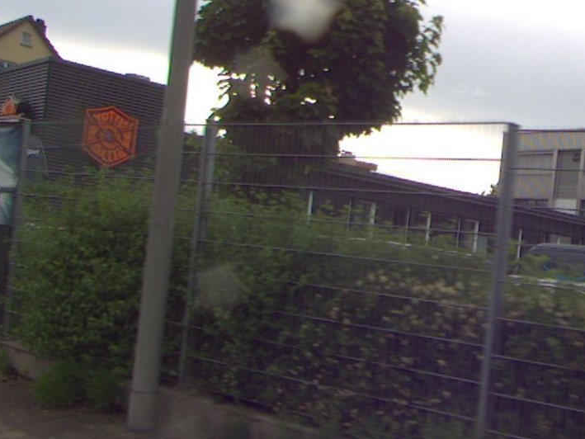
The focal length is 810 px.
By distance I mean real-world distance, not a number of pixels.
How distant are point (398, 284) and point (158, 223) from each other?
177 cm

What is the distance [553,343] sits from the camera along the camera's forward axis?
160 inches

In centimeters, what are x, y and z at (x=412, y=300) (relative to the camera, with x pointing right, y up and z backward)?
(73, -47, -491)

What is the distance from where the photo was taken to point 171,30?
577 cm

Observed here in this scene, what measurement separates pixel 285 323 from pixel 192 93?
1640mm

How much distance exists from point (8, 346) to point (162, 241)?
2.45 metres

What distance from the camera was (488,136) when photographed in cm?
445

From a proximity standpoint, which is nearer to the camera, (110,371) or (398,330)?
(398,330)

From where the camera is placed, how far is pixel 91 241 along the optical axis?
691 centimetres

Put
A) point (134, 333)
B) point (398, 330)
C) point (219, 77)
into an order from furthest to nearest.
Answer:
point (219, 77)
point (134, 333)
point (398, 330)

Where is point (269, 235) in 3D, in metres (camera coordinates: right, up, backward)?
(-0.14, -0.11, -5.74)

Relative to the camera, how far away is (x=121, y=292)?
653 cm

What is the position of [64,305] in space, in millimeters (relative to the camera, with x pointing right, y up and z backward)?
(-1699, -653, -6756)

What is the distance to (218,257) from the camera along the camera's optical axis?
6.00 m

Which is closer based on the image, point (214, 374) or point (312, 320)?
point (312, 320)

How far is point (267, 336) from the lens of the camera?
5.58 metres

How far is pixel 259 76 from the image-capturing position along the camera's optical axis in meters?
8.72

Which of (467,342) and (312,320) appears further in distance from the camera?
(312,320)

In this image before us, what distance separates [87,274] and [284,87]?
11.2ft

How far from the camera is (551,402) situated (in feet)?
13.8

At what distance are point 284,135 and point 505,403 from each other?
469cm

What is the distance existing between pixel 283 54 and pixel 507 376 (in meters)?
5.58

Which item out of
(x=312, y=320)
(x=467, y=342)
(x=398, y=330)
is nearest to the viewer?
(x=467, y=342)
